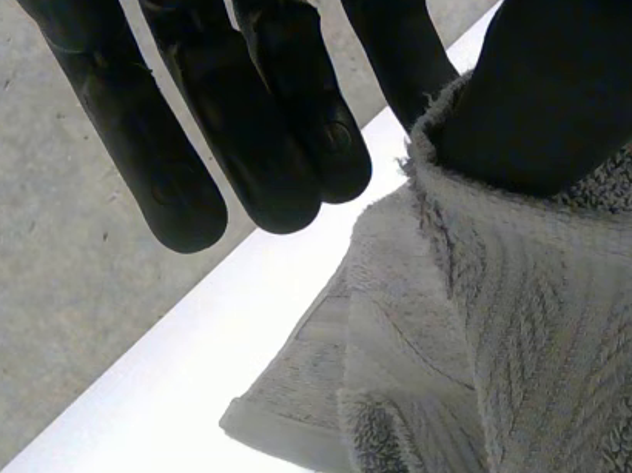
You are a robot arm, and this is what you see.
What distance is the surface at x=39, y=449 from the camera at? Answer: 571 mm
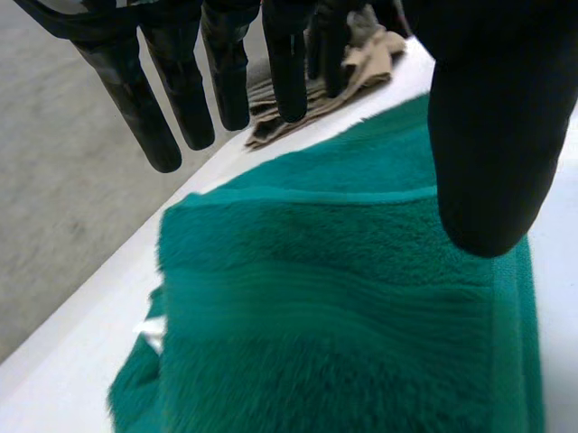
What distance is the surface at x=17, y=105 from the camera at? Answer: 570 mm
